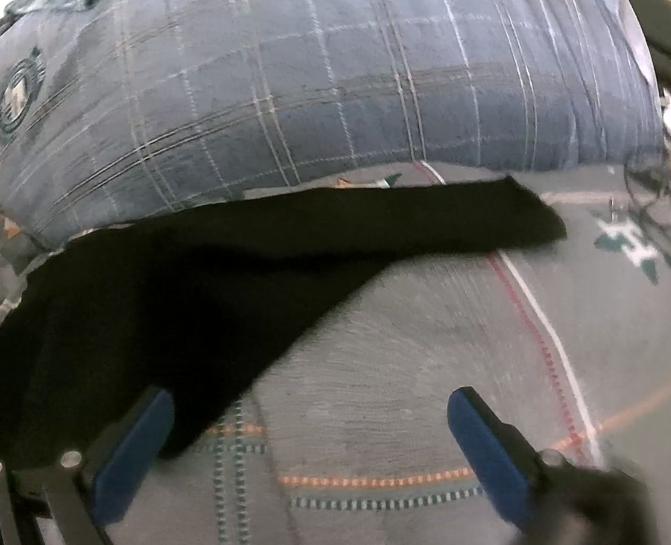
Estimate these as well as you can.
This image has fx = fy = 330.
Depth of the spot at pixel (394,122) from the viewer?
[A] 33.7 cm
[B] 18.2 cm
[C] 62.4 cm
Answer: [A]
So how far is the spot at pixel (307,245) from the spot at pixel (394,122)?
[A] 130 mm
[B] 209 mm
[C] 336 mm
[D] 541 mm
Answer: [B]
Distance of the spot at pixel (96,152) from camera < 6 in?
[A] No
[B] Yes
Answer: [A]
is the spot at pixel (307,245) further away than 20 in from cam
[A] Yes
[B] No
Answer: [B]
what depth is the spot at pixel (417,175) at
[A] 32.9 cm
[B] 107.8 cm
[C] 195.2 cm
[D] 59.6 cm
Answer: [A]
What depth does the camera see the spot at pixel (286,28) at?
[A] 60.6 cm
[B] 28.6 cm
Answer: [B]
